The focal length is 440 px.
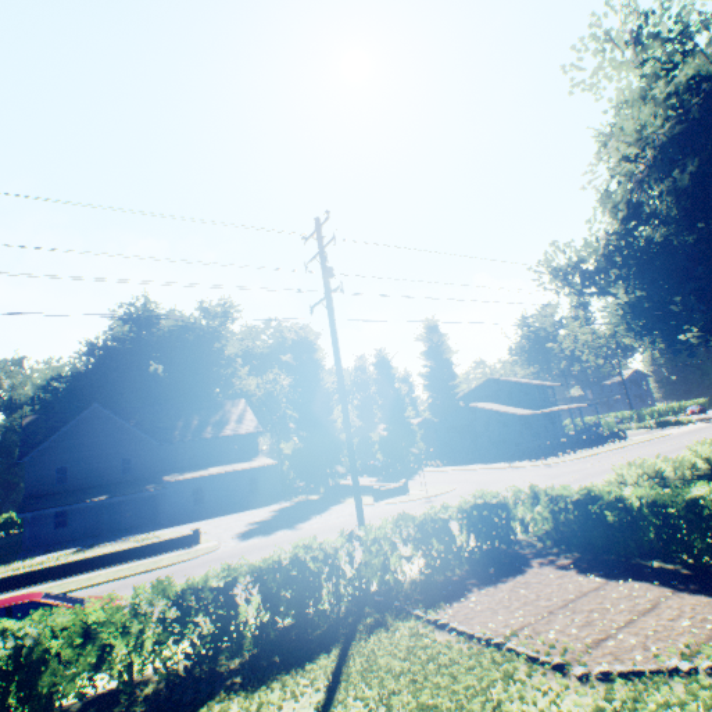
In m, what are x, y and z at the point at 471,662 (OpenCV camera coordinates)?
(2.02, 5.37, 8.20)

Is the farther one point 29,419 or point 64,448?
point 29,419

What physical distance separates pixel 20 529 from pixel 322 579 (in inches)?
2472

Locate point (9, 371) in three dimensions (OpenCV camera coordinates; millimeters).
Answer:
(-58916, 2440, 75302)

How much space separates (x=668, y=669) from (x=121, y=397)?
5872cm

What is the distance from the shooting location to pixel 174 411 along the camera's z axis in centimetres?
4816

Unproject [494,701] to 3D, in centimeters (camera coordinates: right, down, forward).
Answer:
(208, 518, 706)

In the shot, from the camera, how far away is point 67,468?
39301mm

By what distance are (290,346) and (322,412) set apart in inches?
273

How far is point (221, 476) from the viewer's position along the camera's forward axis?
40667 mm

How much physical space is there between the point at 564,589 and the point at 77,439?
136ft

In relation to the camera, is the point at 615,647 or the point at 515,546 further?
the point at 515,546

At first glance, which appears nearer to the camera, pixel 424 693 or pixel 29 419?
pixel 424 693

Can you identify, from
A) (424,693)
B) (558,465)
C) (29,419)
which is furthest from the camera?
(29,419)

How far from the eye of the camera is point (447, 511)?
44.9 ft

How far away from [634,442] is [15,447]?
8896 centimetres

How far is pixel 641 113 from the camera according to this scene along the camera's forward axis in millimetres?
19211

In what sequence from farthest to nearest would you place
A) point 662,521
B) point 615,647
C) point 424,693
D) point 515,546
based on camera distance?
point 515,546, point 662,521, point 615,647, point 424,693

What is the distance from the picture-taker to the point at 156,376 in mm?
51226

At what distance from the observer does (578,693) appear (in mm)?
6849

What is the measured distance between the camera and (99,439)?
134 ft

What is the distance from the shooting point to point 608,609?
9469 mm

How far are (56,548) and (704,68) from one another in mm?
49304
